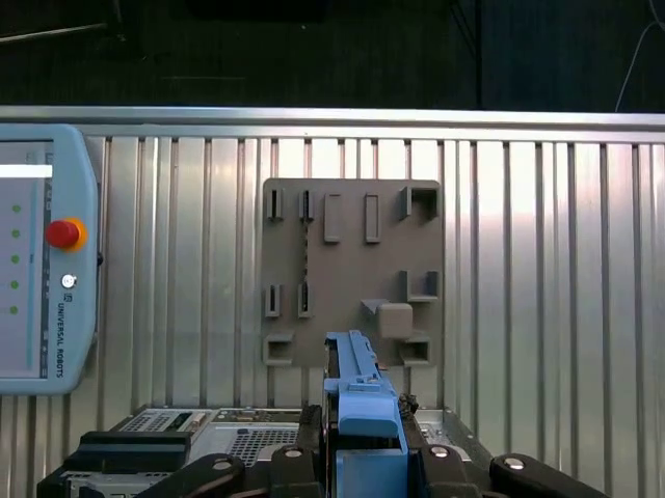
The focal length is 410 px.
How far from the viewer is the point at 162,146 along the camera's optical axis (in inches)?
19.10

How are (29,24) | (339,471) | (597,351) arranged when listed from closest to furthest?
(339,471)
(597,351)
(29,24)

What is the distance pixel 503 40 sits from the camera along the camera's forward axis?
4.342ft

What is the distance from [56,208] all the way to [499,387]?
0.537 metres

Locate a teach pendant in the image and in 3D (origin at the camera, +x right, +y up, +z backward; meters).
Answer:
[41, 259], at (-0.314, -0.006, -0.442)

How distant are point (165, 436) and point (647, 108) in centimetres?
166.3

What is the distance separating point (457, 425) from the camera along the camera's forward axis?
1.393 feet

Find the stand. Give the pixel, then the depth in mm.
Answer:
(348, 270), 475 mm

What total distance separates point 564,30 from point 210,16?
1.149m

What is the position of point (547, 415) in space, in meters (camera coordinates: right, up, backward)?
(0.256, -0.191, -0.483)

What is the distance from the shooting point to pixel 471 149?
496mm

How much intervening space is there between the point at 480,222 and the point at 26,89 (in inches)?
58.11

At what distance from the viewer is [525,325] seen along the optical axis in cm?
48.6

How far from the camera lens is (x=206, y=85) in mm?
1303

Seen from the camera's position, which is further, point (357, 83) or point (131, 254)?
point (357, 83)

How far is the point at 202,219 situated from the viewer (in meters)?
0.483

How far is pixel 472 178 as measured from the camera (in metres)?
0.494

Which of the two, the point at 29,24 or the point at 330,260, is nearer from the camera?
the point at 330,260

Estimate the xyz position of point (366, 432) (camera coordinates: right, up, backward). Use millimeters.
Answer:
(11, -54, -124)

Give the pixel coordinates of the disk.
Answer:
[360, 398]
